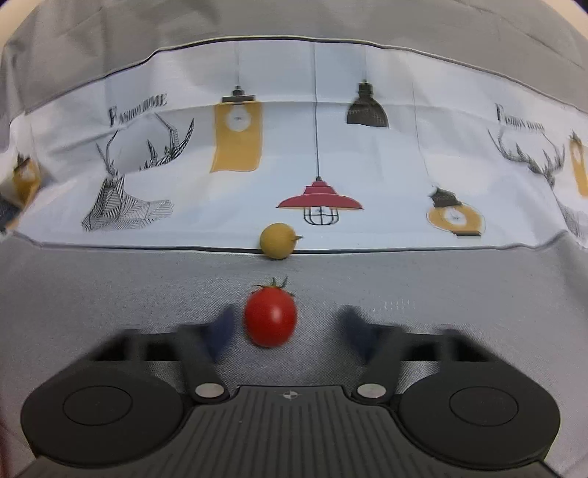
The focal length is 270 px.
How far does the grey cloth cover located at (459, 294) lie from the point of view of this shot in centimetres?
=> approximately 17.1 centimeters
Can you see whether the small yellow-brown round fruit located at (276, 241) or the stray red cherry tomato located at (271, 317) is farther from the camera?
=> the small yellow-brown round fruit
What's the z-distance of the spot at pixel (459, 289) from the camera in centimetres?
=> approximately 17.6 centimeters
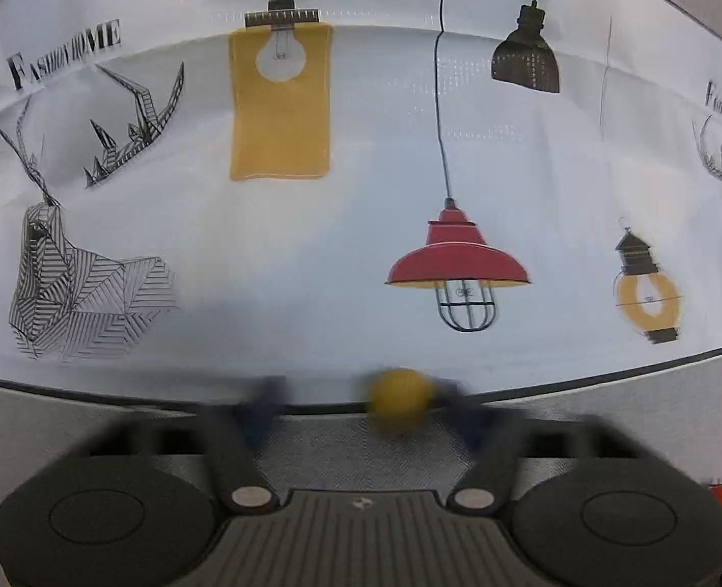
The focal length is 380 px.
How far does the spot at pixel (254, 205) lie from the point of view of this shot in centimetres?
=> approximately 20.2 centimeters
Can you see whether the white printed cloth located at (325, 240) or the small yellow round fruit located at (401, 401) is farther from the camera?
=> the white printed cloth
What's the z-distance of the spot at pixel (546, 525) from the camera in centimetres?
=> approximately 4.9 centimeters
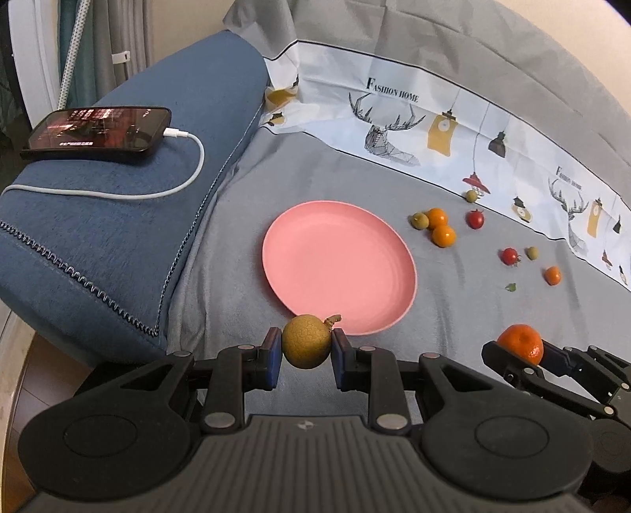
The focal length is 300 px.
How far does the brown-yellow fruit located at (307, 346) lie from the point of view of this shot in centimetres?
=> approximately 13.1 centimeters
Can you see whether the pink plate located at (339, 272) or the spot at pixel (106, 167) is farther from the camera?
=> the pink plate located at (339, 272)
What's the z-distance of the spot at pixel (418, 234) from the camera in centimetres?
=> approximately 45.7 centimeters
